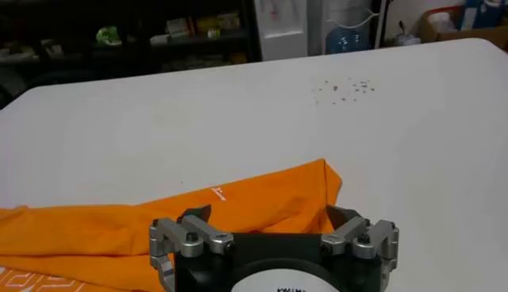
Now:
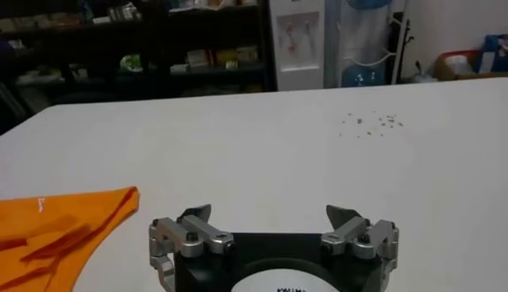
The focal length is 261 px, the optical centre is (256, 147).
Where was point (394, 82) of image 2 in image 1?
[377, 45]
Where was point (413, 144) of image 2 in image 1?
[382, 108]
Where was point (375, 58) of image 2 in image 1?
[358, 19]
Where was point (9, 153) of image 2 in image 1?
out of view
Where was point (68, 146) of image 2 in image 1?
[58, 128]
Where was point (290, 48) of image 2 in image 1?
[272, 13]
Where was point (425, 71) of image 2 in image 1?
[408, 31]
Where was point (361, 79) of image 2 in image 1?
[345, 43]
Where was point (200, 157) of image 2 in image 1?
[187, 131]
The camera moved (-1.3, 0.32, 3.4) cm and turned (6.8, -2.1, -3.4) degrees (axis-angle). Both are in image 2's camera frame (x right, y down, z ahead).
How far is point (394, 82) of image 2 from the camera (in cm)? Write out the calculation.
Match in image 1: (377, 45)
Lens distortion: small
Without the rotation = (377, 45) rotated by (-6.8, 2.1, 3.4) degrees = (389, 85)
Shift in x = 389 - 394 = -5 px, too small to triangulate
Depth ≈ 163.1 cm
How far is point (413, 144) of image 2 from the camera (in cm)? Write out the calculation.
Match in image 1: (382, 108)
Lens distortion: small
Without the rotation = (382, 108) rotated by (-6.8, 2.1, 3.4) degrees = (394, 147)
Shift in x = 394 - 413 = -19 px
Pixels from centre = 394 - 256 = 138 px
Depth = (focal length × move right - pixels from centre × move ahead) / shift = (261 × (-1.3) - 138 × 3.4) / (-19) = (-339.3 - 469.2) / (-19) = -808.5 / (-19) = 42.6 cm
